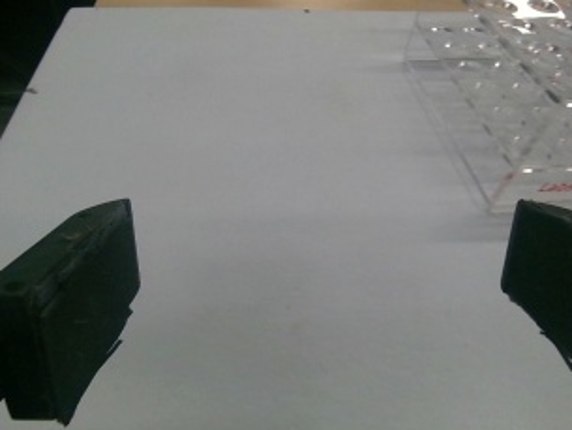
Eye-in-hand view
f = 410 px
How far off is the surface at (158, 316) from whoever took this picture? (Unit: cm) Around 16.5 centimetres
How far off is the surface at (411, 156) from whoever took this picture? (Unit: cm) Around 24.3 centimetres
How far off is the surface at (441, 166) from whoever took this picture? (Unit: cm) Around 24.0 centimetres
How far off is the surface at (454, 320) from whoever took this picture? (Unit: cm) Around 17.5 centimetres
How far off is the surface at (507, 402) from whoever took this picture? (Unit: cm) Around 15.5 centimetres
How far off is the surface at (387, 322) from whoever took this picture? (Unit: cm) Around 17.2 centimetres
